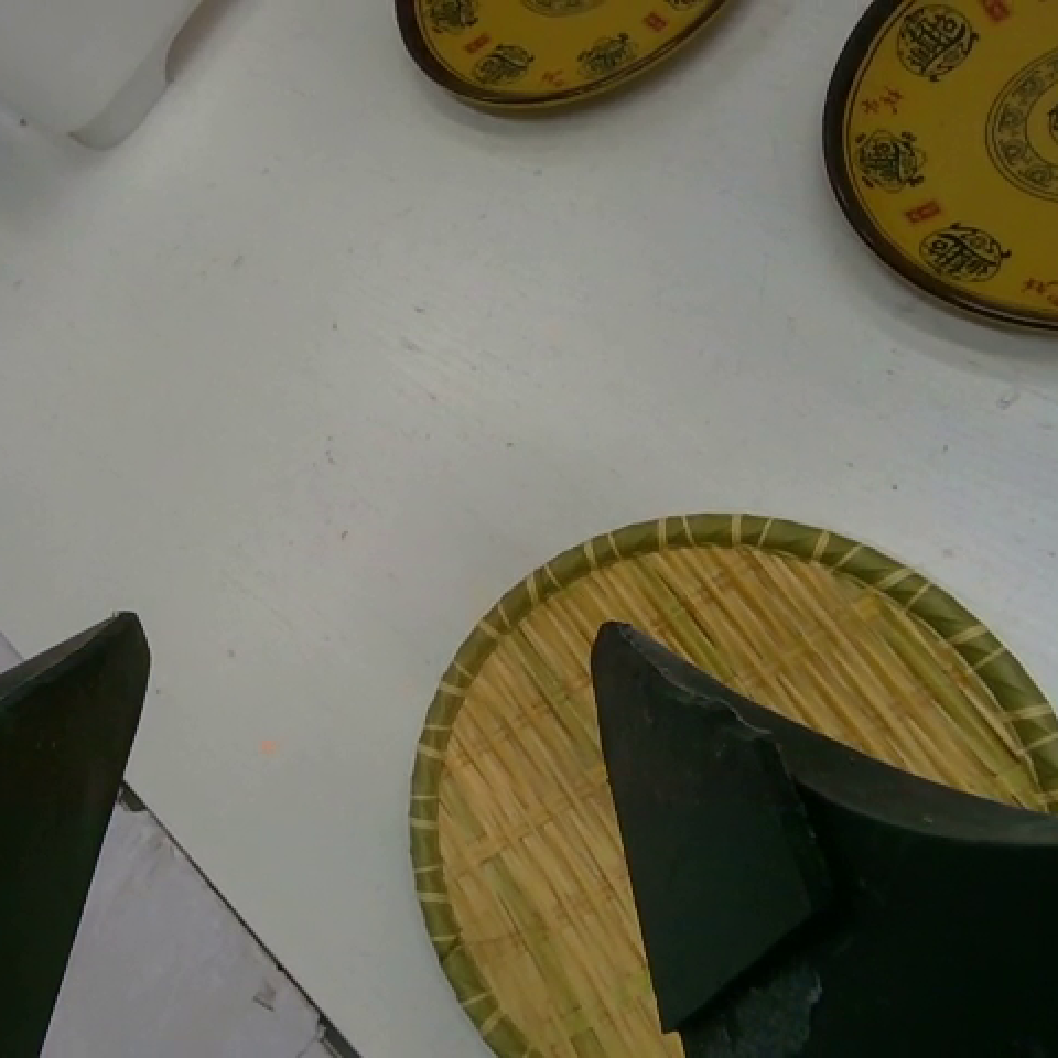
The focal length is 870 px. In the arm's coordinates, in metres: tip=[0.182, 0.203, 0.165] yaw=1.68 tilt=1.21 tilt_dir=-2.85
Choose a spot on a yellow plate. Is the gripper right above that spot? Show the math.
Yellow plate: pixel (968, 104)
Going straight down, the gripper lands at: (570, 710)
Error right in the image ≈ 0.135 m
Error up in the image ≈ 0.182 m
Image right, in the arm's axes = (cos(yaw), sin(yaw)) = (cos(1.68), sin(1.68)) = (-0.109, 0.994)
Image up, in the arm's axes = (-sin(yaw), cos(yaw)) = (-0.994, -0.109)
Move = error right * image right + error up * image up = 0.135 * (-0.109, 0.994) + 0.182 * (-0.994, -0.109) = (-0.196, 0.114) m
Goal = tip + move = (0.182, 0.203) + (-0.196, 0.114) = (-0.014, 0.317) m
Distance to move = sqrt((-0.196)^2 + 0.114^2) = 0.227 m
Lined up (within 0.02 m)? 0.227 >= 0.02, so no
